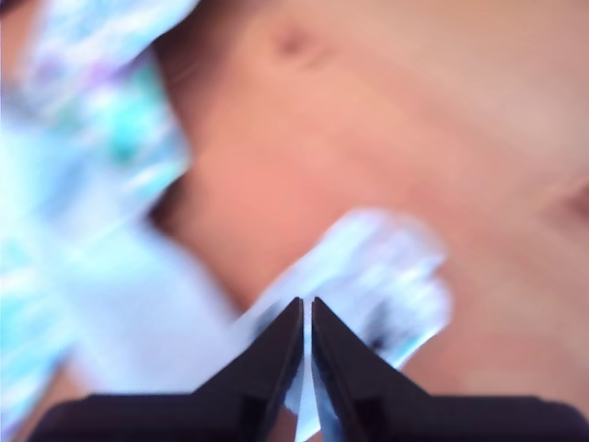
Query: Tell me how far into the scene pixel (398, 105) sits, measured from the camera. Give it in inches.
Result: 7.3 in, roughly.
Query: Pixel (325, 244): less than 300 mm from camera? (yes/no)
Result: yes
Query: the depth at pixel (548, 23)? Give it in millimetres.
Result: The depth is 183 mm.
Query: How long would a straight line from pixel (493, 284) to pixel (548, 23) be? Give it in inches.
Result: Close to 4.6 in.
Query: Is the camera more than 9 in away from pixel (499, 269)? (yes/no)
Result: no
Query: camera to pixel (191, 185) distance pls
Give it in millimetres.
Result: It's about 191 mm away.
